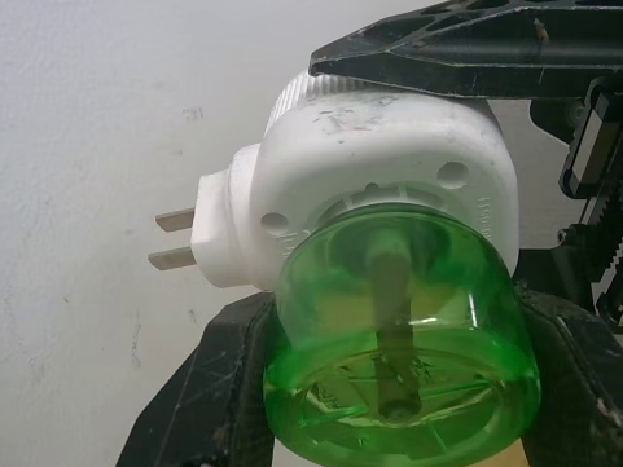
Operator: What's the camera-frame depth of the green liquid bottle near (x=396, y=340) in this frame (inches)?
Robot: 2.7
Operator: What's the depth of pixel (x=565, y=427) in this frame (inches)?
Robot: 2.6
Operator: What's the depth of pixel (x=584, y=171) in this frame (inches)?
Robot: 4.8
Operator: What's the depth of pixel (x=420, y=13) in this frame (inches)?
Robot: 3.9
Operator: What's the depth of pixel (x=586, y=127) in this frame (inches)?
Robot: 4.6
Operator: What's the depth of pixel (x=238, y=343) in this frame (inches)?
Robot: 2.9
